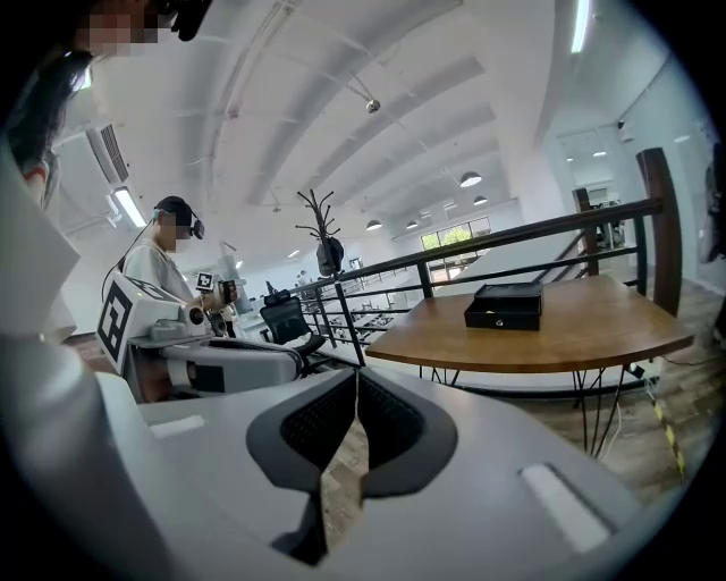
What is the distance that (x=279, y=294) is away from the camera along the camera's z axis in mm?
2146

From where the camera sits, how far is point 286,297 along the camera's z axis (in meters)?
2.179

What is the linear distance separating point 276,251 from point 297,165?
8.177ft

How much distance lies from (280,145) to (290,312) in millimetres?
3077

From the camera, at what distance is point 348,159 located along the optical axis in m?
3.543

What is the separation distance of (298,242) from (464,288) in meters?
5.005

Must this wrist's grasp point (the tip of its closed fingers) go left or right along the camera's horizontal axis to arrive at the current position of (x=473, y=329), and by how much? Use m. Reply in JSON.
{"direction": "right", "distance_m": 0.379}

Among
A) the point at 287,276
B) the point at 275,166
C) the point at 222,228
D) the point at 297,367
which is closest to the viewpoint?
the point at 297,367

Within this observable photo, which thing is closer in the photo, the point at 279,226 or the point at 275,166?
the point at 275,166

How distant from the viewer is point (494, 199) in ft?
14.912

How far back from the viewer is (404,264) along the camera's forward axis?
1.226 metres

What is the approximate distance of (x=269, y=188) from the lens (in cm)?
355.4

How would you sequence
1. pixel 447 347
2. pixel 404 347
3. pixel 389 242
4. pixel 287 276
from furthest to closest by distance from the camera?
pixel 389 242 → pixel 287 276 → pixel 404 347 → pixel 447 347

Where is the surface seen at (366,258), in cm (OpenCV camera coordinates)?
(13.5, -107.2, 612.6)

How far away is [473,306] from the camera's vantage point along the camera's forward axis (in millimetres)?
584

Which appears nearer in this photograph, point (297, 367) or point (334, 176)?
point (297, 367)

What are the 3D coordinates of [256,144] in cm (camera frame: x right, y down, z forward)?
(-188.7, -254.5, 222.4)

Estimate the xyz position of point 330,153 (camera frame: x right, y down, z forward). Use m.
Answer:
(-0.734, -3.029, 3.265)

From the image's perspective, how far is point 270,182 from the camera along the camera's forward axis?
335.8cm

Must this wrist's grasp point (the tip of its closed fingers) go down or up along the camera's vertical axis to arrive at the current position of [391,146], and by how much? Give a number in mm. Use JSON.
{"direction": "up", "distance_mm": 3336}

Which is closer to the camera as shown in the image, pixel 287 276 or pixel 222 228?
pixel 222 228

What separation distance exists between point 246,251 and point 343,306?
14.504 feet

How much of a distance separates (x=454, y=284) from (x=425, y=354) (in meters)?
0.763

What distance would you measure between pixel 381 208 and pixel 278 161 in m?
4.157

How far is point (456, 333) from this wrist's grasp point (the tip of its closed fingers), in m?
0.550

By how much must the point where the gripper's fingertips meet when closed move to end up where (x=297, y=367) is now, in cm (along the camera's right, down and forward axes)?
(-4.5, 1.0, 1.7)

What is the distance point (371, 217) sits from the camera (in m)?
6.102
